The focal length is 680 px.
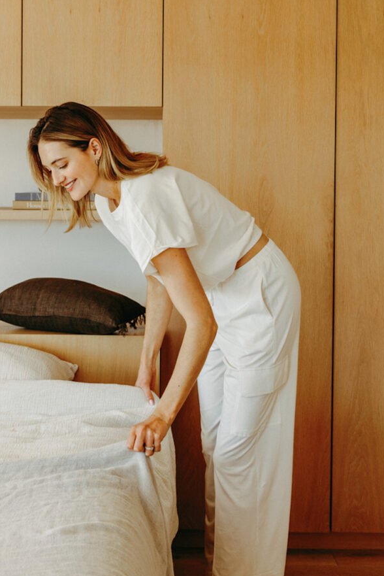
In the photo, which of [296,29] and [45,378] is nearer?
[45,378]

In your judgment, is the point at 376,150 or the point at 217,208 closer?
the point at 217,208

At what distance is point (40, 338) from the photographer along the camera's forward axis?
2387 millimetres

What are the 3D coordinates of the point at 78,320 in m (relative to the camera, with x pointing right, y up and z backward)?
(-0.39, -0.11, -2.36)

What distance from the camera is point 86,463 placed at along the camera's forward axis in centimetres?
146

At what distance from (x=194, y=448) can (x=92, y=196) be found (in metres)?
1.01

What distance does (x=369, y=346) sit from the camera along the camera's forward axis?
8.46 ft

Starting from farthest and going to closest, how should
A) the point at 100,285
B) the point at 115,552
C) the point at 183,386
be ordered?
the point at 100,285 → the point at 183,386 → the point at 115,552

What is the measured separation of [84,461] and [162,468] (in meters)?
0.23

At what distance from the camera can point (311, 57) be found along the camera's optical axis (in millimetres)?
2490

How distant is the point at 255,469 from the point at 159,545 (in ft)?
1.63

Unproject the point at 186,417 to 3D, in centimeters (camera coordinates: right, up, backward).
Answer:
(-2, -48, -255)

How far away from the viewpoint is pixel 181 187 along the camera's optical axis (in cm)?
171

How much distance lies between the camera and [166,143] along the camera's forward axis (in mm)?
2499

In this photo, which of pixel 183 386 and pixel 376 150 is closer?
pixel 183 386

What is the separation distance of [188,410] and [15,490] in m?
1.26

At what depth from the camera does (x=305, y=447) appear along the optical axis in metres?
2.59

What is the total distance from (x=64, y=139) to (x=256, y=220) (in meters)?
1.10

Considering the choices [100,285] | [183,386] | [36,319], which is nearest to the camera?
[183,386]

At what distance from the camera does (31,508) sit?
125 centimetres

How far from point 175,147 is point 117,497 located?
1497mm

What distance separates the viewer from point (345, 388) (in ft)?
8.48

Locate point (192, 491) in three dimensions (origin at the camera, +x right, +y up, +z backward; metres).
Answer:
(0.00, -0.76, -2.58)
